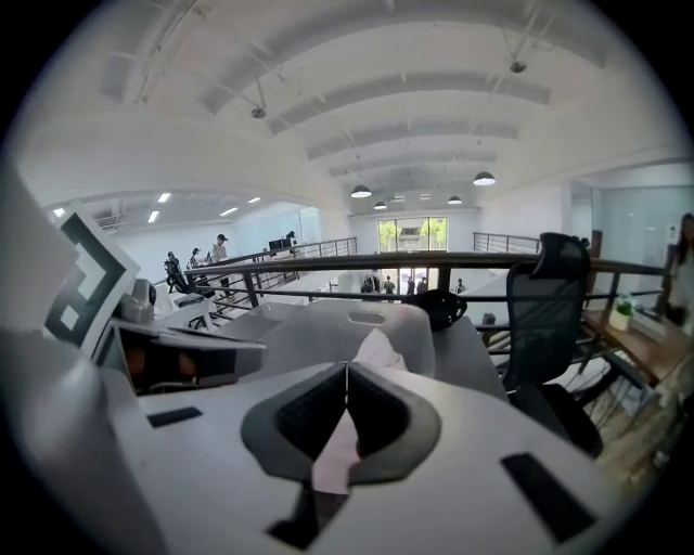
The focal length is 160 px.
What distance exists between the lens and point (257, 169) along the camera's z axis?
2642 mm

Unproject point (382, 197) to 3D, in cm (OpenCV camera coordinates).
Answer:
(130.2, -311.3, 578.6)

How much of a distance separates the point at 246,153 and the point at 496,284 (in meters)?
4.64

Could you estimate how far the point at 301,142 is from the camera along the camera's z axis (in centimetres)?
332.5

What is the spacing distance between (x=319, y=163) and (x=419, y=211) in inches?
157.20

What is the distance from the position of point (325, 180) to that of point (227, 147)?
337.7cm

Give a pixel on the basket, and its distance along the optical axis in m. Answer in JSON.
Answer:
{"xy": [324, 324], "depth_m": 0.364}

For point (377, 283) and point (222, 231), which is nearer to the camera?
point (222, 231)

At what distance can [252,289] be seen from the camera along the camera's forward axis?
1227 millimetres

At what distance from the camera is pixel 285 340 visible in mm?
288

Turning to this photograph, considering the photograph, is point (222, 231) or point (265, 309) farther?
point (222, 231)

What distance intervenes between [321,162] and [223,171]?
3.12 meters

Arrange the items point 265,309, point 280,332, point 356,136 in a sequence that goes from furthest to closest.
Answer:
point 356,136 > point 265,309 > point 280,332

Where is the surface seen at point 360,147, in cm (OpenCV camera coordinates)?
(33.2, -353.8, 368.8)

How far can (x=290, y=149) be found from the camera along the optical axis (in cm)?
327.7

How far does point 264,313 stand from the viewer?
2.887 feet

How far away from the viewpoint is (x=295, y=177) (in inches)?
143.90

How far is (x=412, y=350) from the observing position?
29.8cm
